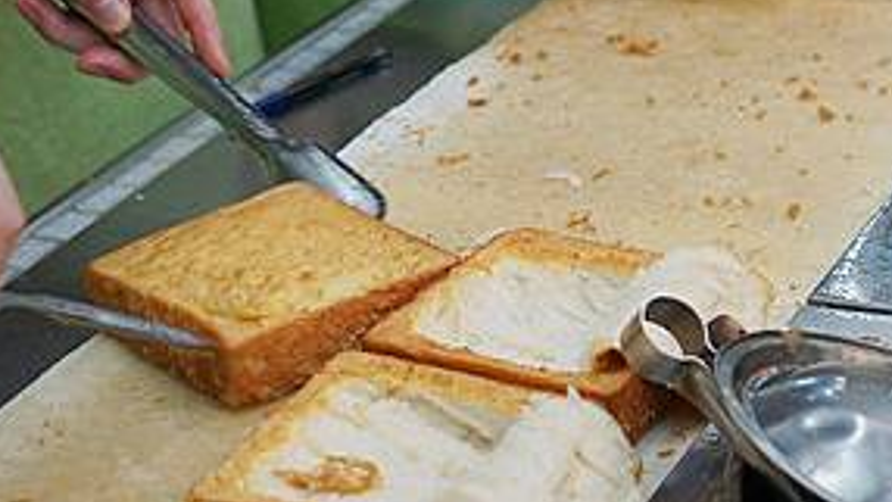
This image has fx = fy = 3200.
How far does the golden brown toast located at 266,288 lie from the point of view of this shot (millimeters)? 1233 millimeters.
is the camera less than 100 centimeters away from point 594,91 No.
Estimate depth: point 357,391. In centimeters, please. 116 centimeters.
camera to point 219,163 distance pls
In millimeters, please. 1445 millimeters.
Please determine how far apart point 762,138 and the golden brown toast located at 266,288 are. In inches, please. 11 inches.
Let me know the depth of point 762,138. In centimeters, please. 143 centimeters.
